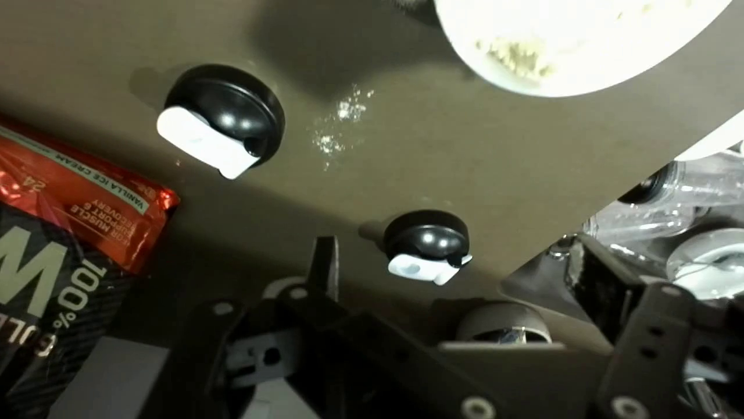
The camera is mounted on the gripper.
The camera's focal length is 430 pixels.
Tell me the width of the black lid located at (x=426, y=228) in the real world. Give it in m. Around 0.100 metres across.
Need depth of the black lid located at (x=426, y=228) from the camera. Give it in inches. Looks like 17.3 inches.
